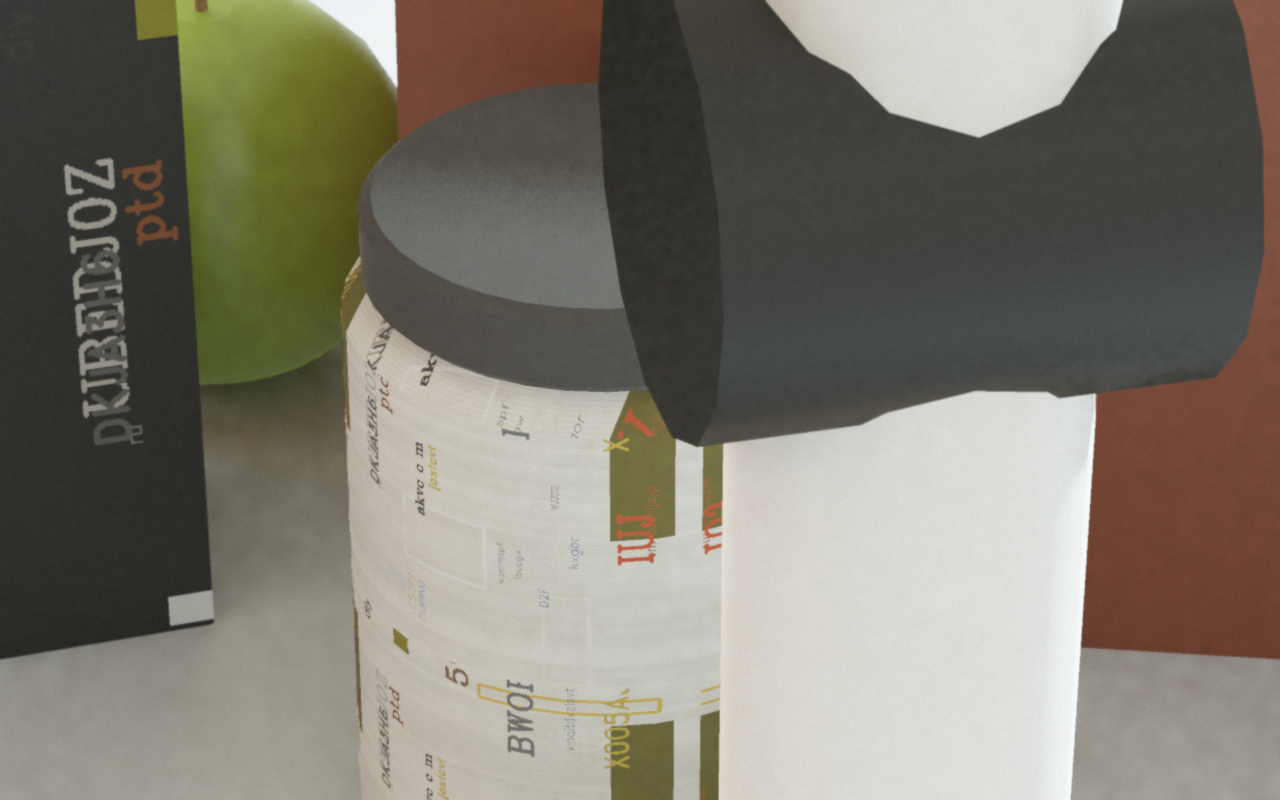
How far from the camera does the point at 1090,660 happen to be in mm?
799

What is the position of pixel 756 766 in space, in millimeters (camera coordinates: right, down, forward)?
(16, 49, 582)

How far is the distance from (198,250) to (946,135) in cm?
33.8

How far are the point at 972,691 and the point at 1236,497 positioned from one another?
0.747 feet

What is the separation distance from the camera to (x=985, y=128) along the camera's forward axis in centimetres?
51.9

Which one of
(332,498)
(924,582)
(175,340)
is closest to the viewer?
(924,582)

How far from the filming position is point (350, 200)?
84.5 centimetres

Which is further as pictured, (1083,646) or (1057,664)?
(1083,646)

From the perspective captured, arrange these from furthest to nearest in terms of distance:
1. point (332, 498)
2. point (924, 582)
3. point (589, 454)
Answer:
point (332, 498), point (589, 454), point (924, 582)

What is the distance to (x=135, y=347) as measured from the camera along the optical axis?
772 mm

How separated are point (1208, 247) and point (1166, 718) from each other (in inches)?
10.54

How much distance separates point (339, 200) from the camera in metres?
0.842

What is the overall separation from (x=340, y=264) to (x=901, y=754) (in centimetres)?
30.2

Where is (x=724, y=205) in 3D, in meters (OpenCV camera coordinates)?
(0.010, -0.023, 0.512)

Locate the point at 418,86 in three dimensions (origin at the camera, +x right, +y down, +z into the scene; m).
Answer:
(-0.038, -0.054, 0.755)

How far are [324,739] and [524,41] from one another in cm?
13.1

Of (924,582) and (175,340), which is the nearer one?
(924,582)

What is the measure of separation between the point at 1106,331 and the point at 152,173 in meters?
0.265

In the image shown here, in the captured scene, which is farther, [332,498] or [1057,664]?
[332,498]

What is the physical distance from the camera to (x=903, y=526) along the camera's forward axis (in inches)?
21.63

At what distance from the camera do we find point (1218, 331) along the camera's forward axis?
538mm

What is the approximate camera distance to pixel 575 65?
0.750 metres

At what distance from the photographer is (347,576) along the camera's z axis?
822 mm
